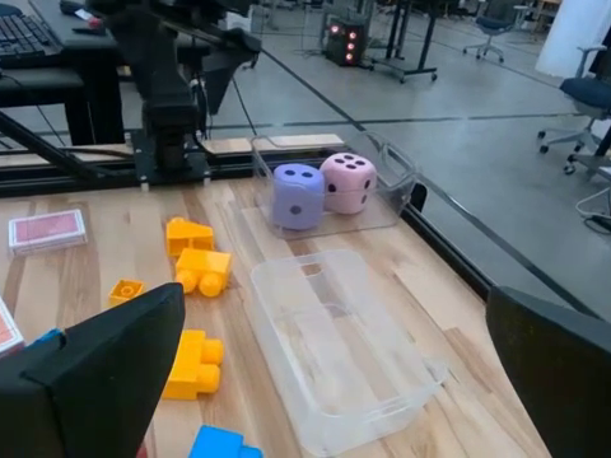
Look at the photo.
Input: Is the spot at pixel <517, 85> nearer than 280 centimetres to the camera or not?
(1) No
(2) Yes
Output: (1) No
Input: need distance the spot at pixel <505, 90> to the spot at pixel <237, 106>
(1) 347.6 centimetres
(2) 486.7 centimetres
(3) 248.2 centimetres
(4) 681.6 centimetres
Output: (1) 347.6 centimetres
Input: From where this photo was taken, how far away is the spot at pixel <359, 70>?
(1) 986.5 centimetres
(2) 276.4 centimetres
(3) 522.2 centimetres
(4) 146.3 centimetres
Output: (3) 522.2 centimetres
